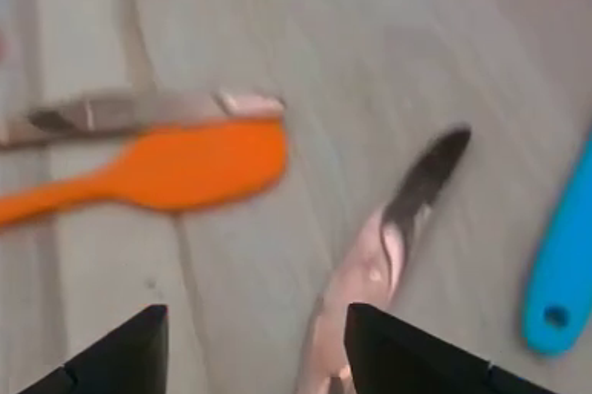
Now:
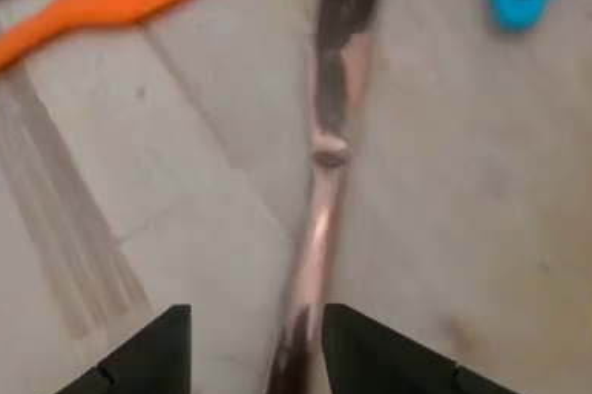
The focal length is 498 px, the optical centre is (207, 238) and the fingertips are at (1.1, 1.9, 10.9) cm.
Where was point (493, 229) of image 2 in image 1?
out of view
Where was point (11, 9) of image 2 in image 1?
[67, 163]
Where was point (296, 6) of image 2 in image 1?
[324, 242]
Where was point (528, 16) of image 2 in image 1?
[556, 346]
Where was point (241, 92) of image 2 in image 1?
[243, 316]
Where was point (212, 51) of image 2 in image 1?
[230, 264]
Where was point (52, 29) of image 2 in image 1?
[90, 195]
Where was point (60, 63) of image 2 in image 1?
[90, 228]
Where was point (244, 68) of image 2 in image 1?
[254, 291]
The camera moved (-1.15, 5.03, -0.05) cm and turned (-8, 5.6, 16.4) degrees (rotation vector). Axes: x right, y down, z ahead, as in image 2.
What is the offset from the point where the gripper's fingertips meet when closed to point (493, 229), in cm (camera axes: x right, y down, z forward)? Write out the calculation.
In image 1: out of view, so can't triangulate
Depth by eye ~ 14.4 cm
Right of the camera = (x - centre x) * depth / focal length = (493 - 207) * 14.4 / 498 = 8.3 cm
Down from the camera = (y - centre y) * depth / focal length = (229 - 238) * 14.4 / 498 = -0.3 cm
From the fingertips = (right, down, depth) - fingertips = (8.3, -0.3, 14.4) - (1.1, 1.9, 10.9) = (7.2, -2.2, 3.5) cm
Between the fingers? no
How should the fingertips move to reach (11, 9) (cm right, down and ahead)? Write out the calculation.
In image 1: (67, 163)
Lens distortion: small
Without the rotation = (67, 163) rotated by (8, -5.6, -16.4) degrees = (-18, 140)
Disparity in y = 140 - 9 = 131 px
Pixels from centre = 140 - 238 = -98 px
Depth = (focal length * move down - pixels from centre * move ahead) / disparity = (498 * 5.03 - (-98) * (-0.05)) / 131 = (2504.94 - 4.9) / 131 = 2500.04 / 131 = 19.1 cm
Right of the camera = (x - centre x) * depth / focal length = (11 - 207) * 19.1 / 498 = -7.5 cm
Down from the camera = (y - centre y) * depth / focal length = (9 - 238) * 19.1 / 498 = -8.8 cm
From the fingertips = (right, down, depth) - fingertips = (-7.5, -8.8, 19.1) - (1.1, 1.9, 10.9) = (-8.6, -10.7, 8.2) cm
Between the fingers? no
